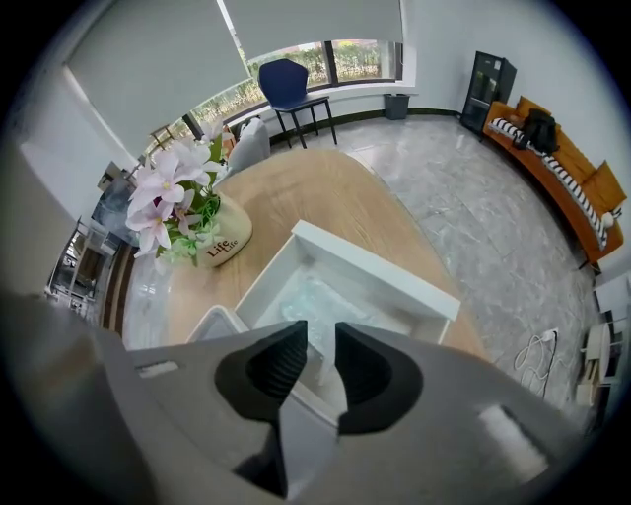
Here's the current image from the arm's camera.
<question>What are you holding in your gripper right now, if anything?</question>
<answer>Nothing that can be seen</answer>
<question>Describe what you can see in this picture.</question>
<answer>A gripper is reaching over a wooden table with an open white box and a vase of pink and white flowers, in a room with a dark blue chair, an orange sofa and windows with blinds.</answer>
<question>How far does the camera sit from the spot at x=307, y=272?</question>
<answer>I'd estimate 19.8 cm.</answer>
<question>The spot at x=297, y=188 — depth?</question>
<answer>30.2 cm or so.</answer>
<question>Give an estimate of the distance between the spot at x=297, y=188 and the spot at x=307, y=272.</question>
<answer>approx 19.3 cm</answer>
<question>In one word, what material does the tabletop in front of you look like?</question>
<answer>Wood</answer>
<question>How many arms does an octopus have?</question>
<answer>An octopus has eight arms.</answer>
